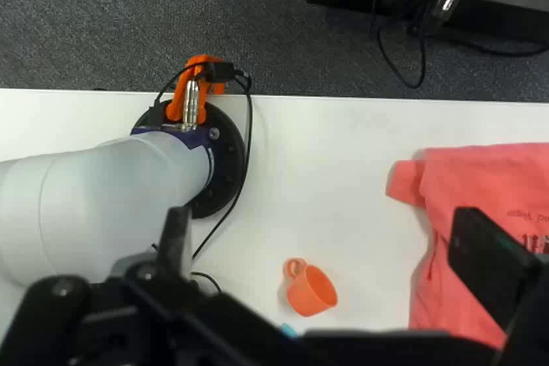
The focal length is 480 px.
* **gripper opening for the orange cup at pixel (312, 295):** 5.6 centimetres.
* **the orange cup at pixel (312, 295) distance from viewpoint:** 58.2 centimetres.
